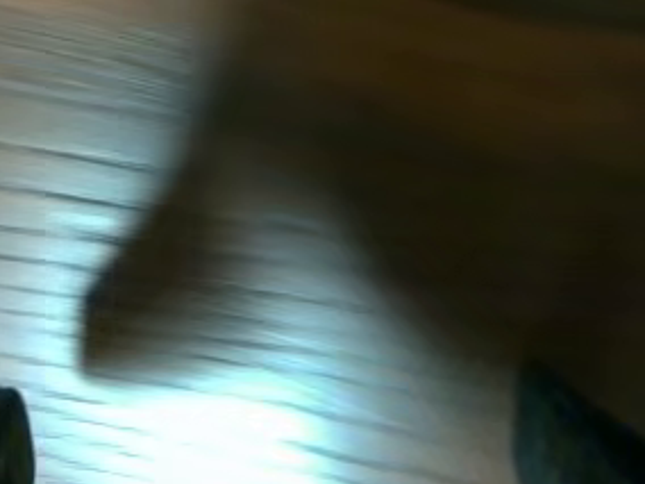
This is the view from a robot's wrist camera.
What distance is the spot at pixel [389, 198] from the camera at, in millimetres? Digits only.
91
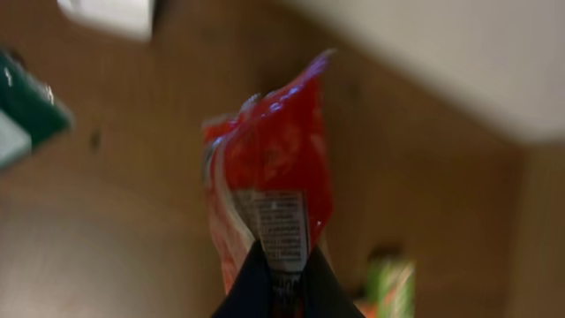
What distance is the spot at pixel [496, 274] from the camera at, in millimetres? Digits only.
545
